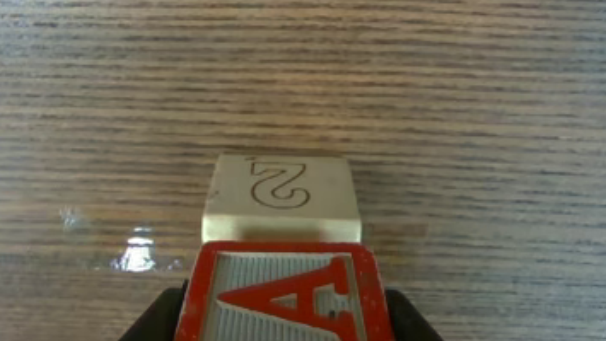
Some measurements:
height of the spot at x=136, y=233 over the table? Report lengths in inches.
0.0 inches
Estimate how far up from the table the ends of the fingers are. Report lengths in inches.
1.7 inches
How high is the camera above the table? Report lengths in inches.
4.7 inches
